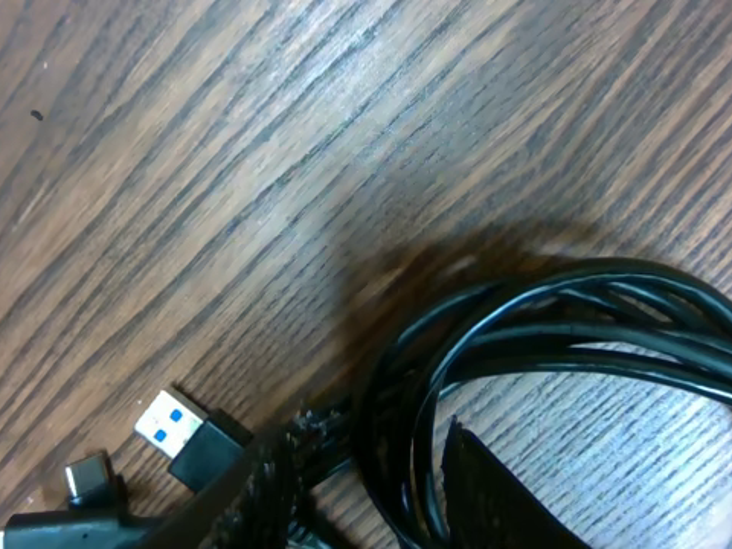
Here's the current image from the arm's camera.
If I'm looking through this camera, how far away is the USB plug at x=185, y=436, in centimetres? 11.8 centimetres.
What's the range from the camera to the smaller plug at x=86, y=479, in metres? 0.118 metres.
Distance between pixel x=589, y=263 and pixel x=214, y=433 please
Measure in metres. 0.091 metres.
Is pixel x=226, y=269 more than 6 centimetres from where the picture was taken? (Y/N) Y.
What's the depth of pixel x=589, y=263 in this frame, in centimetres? 9.7 centimetres.
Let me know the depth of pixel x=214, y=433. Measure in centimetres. 11.6 centimetres.
